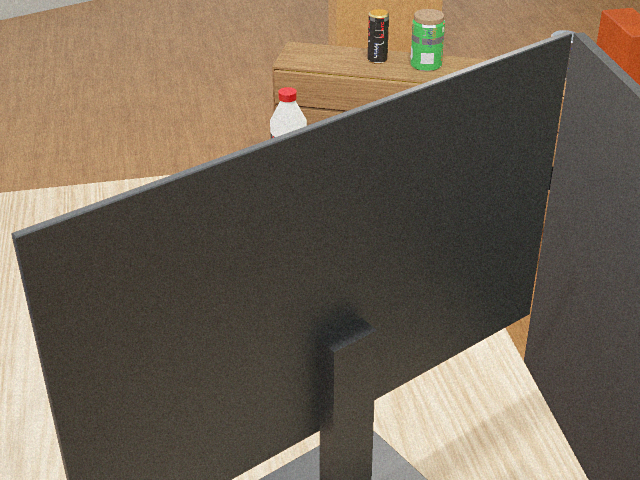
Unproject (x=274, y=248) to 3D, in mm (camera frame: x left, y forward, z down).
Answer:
(41, 884, 8)

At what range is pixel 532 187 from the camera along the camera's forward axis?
1.092 meters

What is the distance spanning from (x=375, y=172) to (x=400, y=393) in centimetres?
48.2

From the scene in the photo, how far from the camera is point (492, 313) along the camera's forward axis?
1.164 m

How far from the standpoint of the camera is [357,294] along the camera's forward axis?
0.989m

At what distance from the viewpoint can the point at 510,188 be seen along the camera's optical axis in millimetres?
1067

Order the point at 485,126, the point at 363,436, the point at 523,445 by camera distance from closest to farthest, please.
the point at 485,126 < the point at 363,436 < the point at 523,445

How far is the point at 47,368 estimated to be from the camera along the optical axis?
788mm

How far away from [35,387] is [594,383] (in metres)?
1.064

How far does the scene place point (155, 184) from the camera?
771mm

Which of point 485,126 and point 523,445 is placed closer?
point 485,126

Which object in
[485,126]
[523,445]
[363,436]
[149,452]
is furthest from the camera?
[523,445]

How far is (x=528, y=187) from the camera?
1.087m

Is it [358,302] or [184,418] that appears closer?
[184,418]

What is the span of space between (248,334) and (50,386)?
195 millimetres

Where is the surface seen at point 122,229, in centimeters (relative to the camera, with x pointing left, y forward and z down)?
(15.4, 76.9, -0.8)

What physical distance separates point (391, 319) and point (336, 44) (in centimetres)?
228.9

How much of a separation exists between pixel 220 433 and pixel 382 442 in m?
0.330

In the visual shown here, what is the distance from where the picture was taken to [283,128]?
1649 millimetres

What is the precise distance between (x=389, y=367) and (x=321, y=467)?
0.133 m

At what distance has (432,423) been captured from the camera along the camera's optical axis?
4.168 feet

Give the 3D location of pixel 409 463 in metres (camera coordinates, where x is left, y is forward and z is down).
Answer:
(-0.109, 1.202, 0.273)

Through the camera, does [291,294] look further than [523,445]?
No
